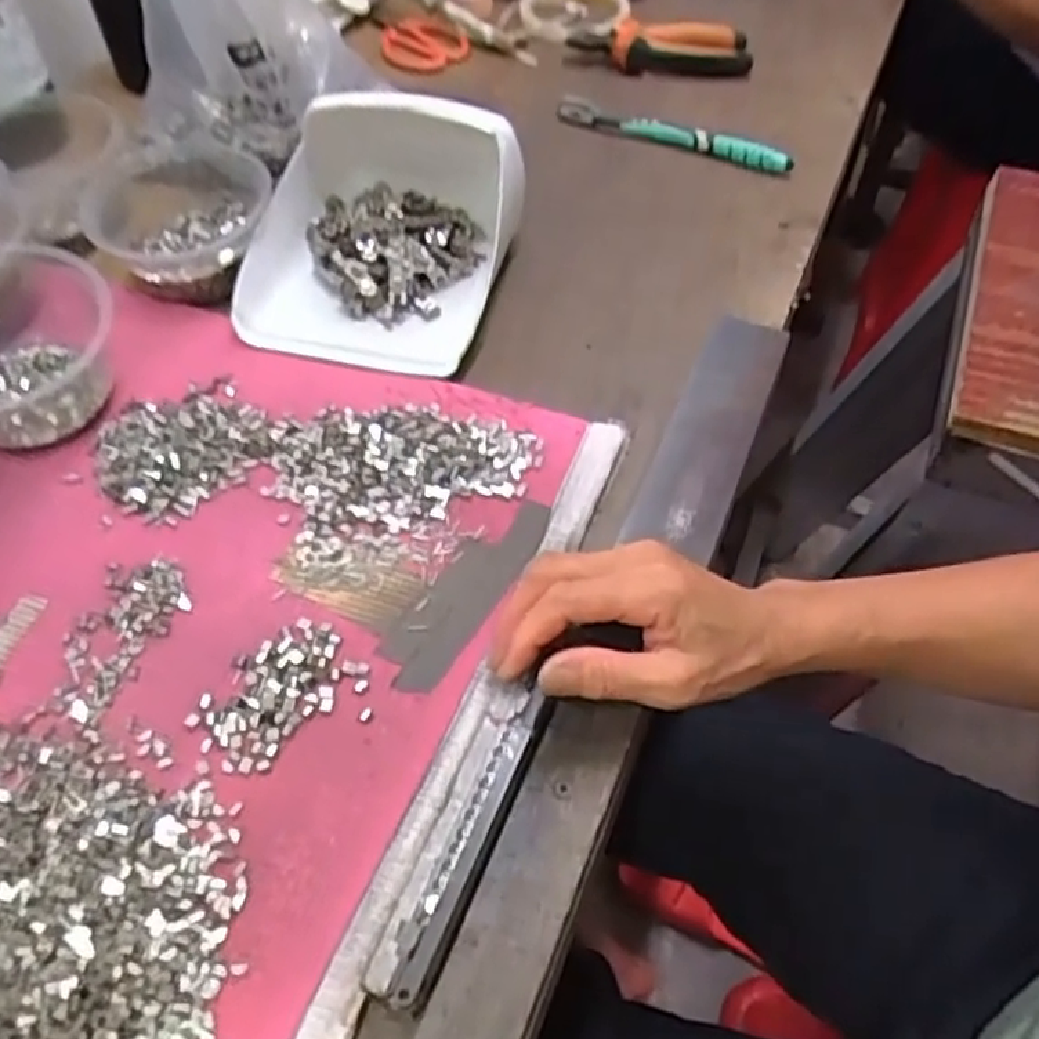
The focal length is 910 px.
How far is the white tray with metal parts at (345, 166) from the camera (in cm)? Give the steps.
Edge pixels: (414, 93), (345, 364)
Real size across the line of sight ≈ 17.3 cm
Apparent size = √((414 - 345)² + (364 - 93)²) = 280 px
Distance from the camera = focal length · real size / apparent size = 910 · 17.3 / 280 = 56.2 cm
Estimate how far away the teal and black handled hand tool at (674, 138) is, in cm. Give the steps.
Edge pixels: (558, 105), (793, 165)
Real size across the line of sight ≈ 19.0 cm
Apparent size = √((793 - 558)² + (165 - 105)²) = 243 px
Distance from the camera = focal length · real size / apparent size = 910 · 19.0 / 243 = 71.2 cm
